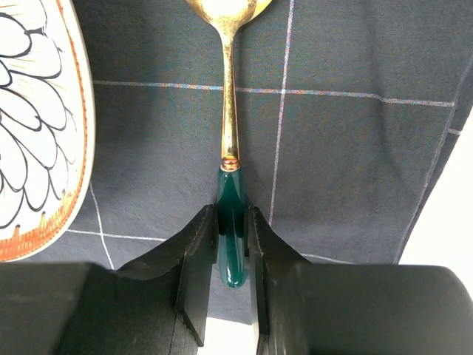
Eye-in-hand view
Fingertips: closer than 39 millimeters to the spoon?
Nope.
